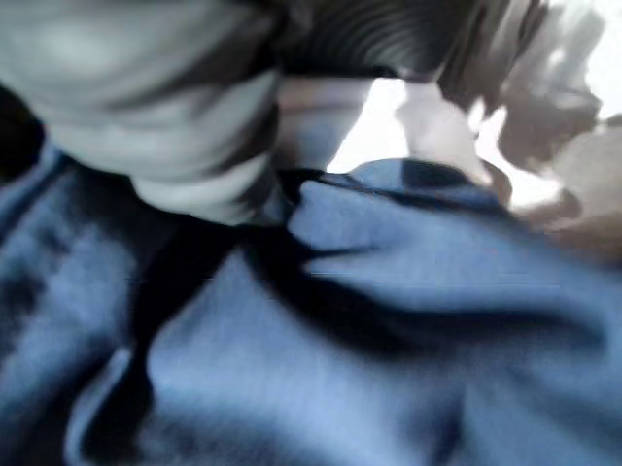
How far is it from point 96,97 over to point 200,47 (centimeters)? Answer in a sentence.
Measured in 3D, the distance from point 96,97 to point 200,47 is 3 cm.
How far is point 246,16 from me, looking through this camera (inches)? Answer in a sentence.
From the viewpoint of this photo, point 246,16 is 3 in away.
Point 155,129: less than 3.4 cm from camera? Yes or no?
no
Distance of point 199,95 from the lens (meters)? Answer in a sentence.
Point 199,95 has a depth from the camera of 0.08 m.
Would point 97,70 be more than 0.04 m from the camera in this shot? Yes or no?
yes
